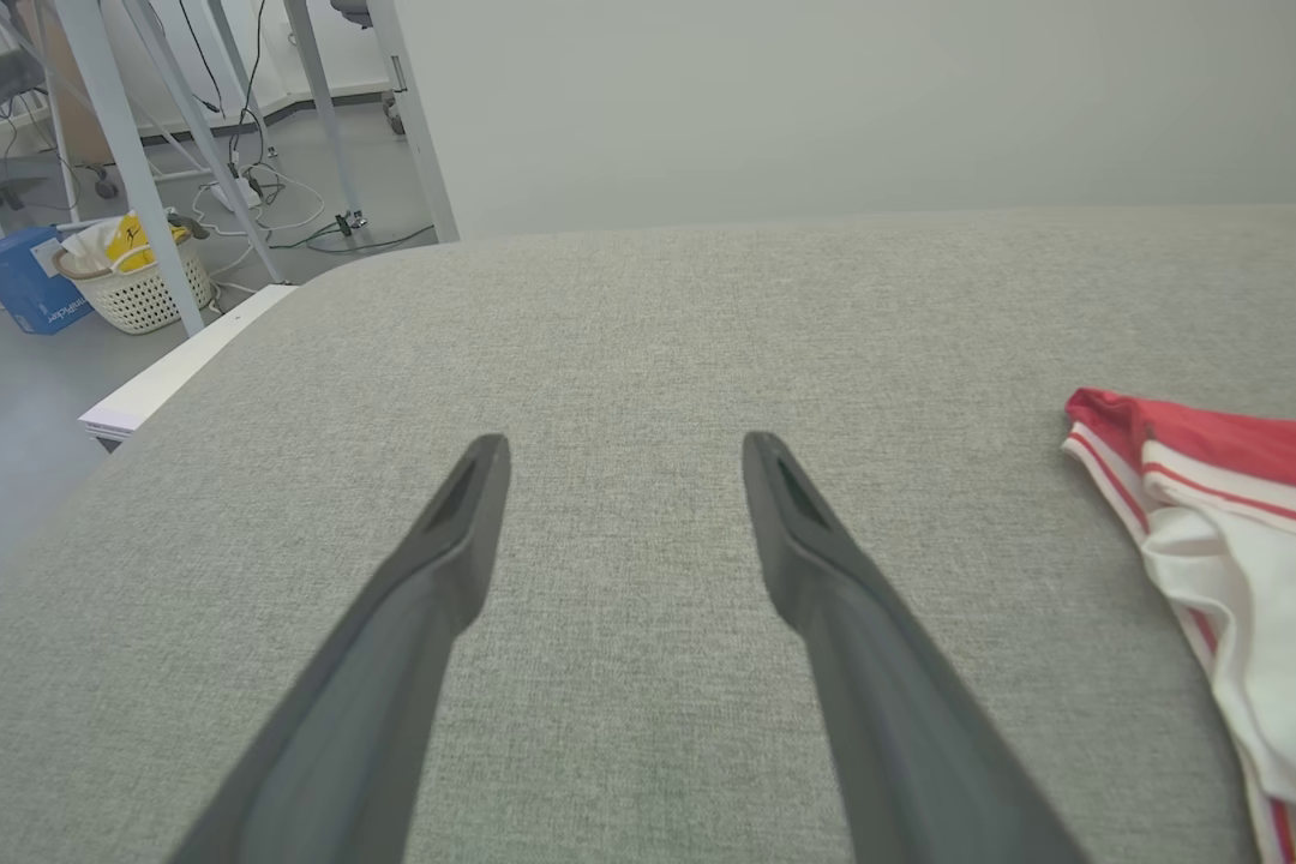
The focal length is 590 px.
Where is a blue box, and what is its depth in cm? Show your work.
Location: (35, 292)
Opposite edges: (9, 236), (56, 332)
Size in pixels = √((56 − 9)² + (332 − 236)²) = 107 px
Real size ≈ 22.8 cm
Depth = focal length × real size ÷ size in pixels = 590 × 22.8 ÷ 107 = 125.7 cm
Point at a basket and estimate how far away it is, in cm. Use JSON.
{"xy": [126, 295], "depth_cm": 120.8}
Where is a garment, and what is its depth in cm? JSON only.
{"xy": [1235, 490], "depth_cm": 16.7}
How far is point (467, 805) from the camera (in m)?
0.157
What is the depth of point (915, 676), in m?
0.063
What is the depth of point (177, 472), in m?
0.282
